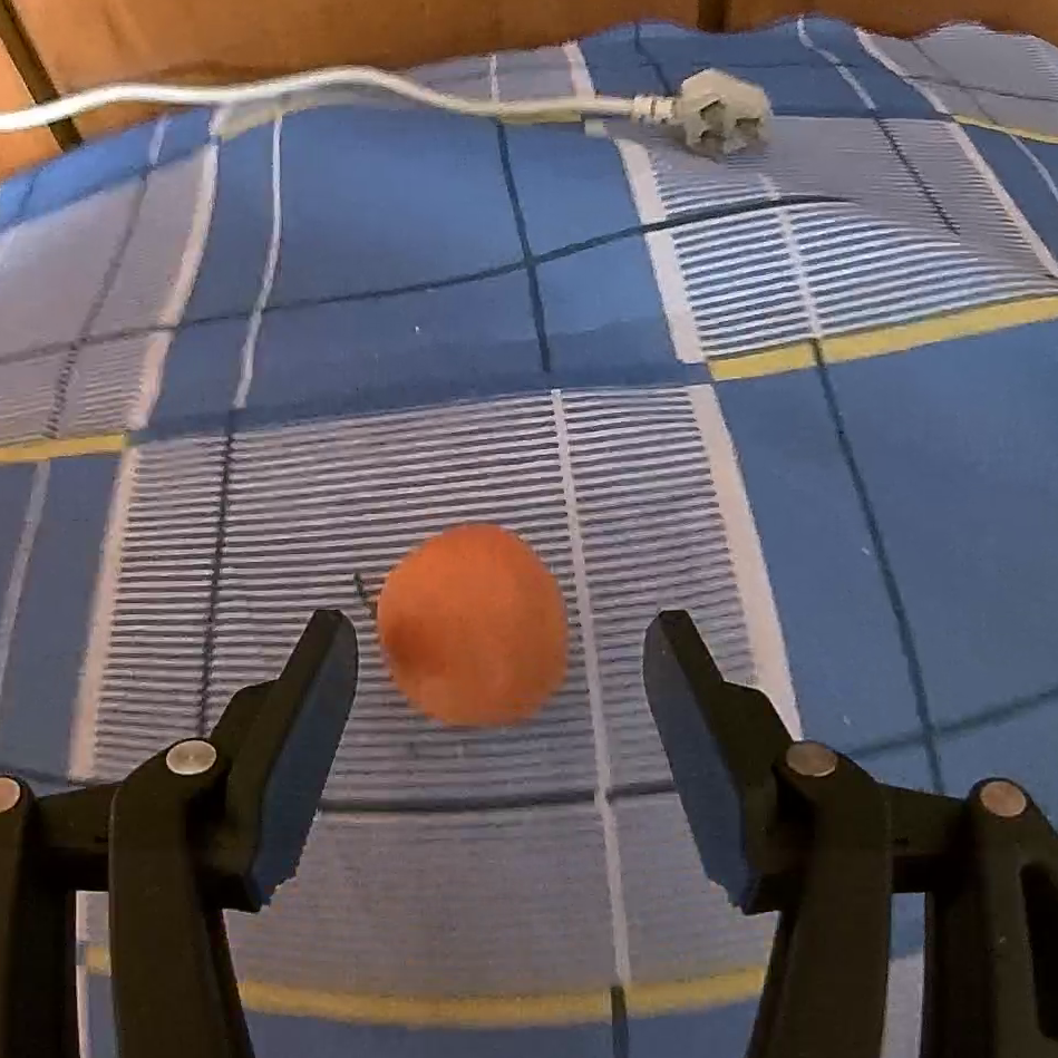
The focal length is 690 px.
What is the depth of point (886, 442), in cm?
16.4
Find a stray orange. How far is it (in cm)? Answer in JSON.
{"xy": [473, 631], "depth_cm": 12.0}
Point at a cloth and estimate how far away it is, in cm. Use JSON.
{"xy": [1006, 445], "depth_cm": 15.3}
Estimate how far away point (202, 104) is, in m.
0.29
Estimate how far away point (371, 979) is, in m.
0.11
